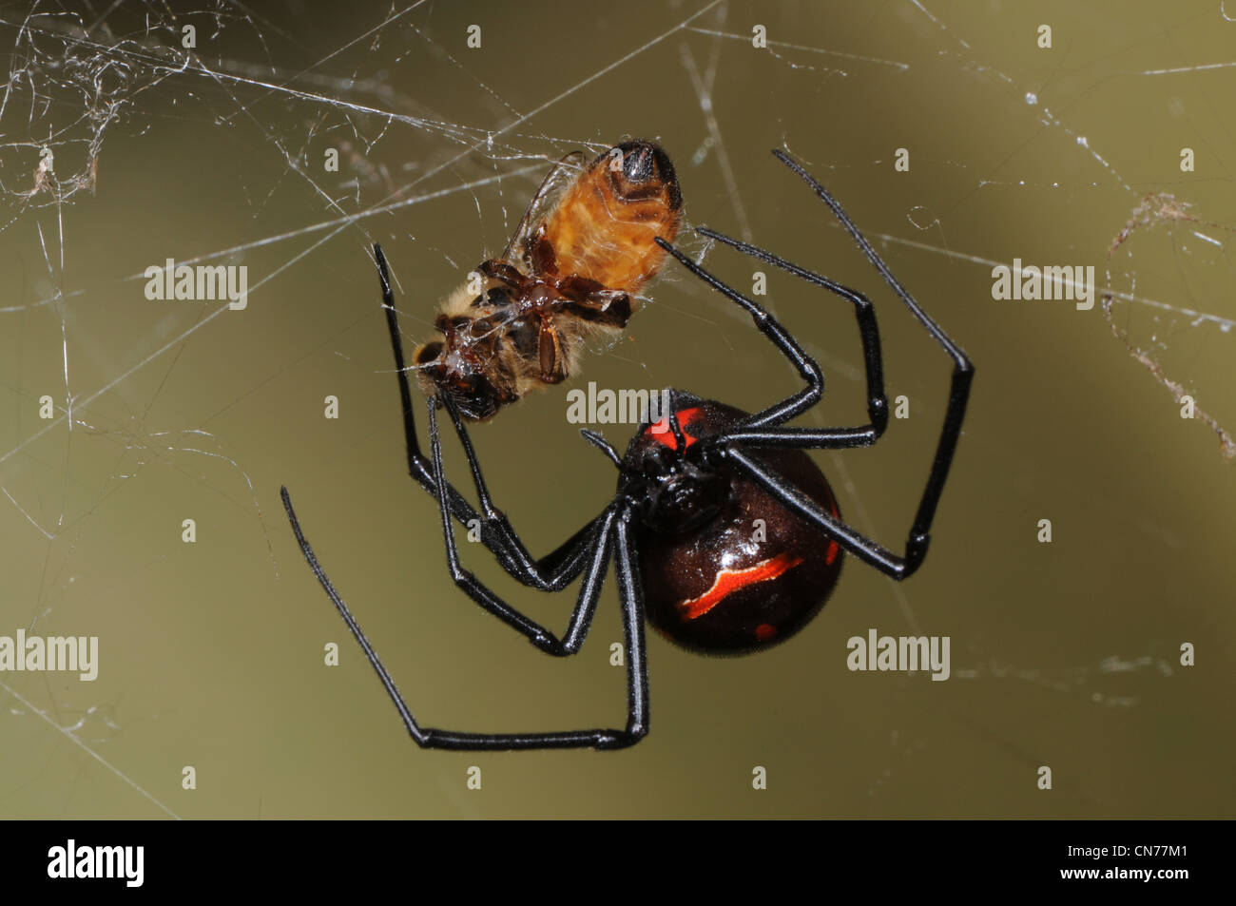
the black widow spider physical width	2.7 cm.
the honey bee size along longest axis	1.2 cm.
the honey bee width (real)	0.5 cm.
